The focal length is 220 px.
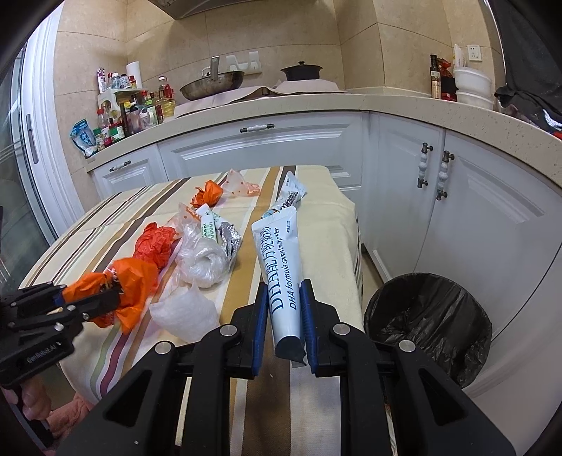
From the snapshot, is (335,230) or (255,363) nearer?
(255,363)

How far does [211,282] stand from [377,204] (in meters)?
0.75

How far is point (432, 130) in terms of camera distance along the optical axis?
0.37m

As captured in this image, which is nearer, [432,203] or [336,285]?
[336,285]

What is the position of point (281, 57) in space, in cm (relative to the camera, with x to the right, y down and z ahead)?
(-1.6, -102.6, 91.6)

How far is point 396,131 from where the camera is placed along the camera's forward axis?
52.9 cm

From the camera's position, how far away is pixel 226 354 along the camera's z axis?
0.225 ft

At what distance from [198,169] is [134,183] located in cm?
30.1

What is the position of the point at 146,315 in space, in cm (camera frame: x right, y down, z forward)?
(-13.9, 8.1, 17.5)

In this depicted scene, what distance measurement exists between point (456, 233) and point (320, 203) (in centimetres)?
33.7

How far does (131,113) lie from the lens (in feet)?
2.08

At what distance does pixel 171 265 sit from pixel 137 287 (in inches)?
3.87

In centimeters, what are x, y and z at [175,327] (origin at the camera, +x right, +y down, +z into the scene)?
(-7.7, 6.5, 13.0)

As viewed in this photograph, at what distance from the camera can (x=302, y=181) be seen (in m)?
0.41

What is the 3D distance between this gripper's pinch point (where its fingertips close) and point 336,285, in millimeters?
77

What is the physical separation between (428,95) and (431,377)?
107.0 centimetres

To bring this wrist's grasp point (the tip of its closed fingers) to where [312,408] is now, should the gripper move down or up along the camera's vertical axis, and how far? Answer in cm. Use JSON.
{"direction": "down", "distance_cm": 7.3}

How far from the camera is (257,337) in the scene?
0.08 meters

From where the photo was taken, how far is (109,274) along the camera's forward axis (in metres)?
0.13

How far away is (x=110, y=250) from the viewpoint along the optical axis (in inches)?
11.12

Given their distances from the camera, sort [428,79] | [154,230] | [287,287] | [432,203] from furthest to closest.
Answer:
[428,79], [432,203], [154,230], [287,287]

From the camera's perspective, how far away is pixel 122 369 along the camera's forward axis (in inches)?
4.79

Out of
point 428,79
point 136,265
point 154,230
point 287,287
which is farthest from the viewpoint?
point 428,79

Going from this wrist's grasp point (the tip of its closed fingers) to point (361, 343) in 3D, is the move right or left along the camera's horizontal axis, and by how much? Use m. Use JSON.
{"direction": "right", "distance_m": 0.027}

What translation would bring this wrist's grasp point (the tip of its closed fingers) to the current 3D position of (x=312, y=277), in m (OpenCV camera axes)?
(0.026, 0.003, 0.071)

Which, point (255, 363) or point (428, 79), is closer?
point (255, 363)

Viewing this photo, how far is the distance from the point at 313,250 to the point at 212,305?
124 millimetres
